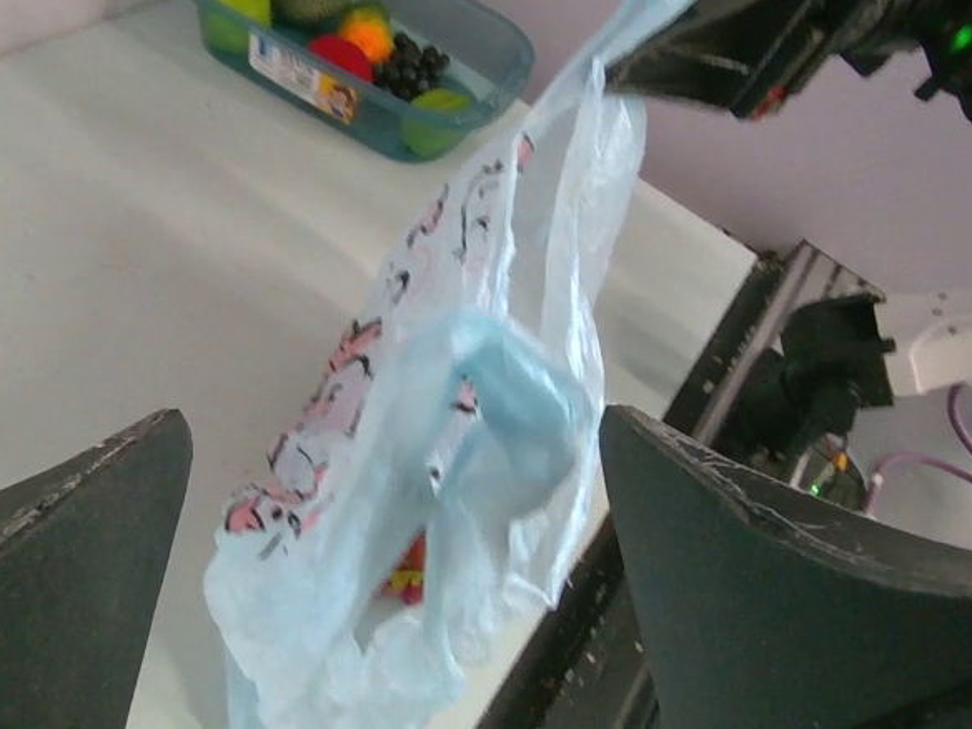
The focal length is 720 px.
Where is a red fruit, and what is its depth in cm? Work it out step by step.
Location: (328, 47)
Opposite edges: (314, 38), (371, 69)
Span in pixels = √((371 − 314)² + (69 − 38)²) = 65 px
True span ≈ 6.4 cm
Distance = focal length × true span ÷ span in pixels = 720 × 6.4 ÷ 65 = 70.9 cm
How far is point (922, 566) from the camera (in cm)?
6.8
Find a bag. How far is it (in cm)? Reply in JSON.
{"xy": [490, 272], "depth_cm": 29.4}
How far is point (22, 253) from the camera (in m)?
0.567
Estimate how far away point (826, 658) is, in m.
0.070
